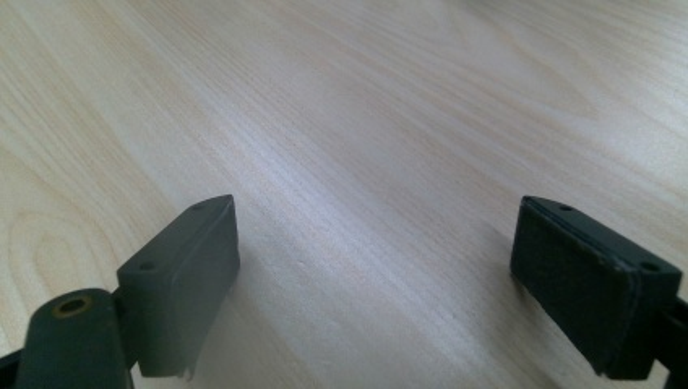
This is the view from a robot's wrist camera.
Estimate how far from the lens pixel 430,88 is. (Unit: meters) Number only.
0.136

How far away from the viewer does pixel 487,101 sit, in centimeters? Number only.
13.3

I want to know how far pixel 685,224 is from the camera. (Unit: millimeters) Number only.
109

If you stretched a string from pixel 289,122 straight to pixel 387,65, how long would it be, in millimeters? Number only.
47

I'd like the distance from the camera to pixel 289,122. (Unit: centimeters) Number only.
12.8

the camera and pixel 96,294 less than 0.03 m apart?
No

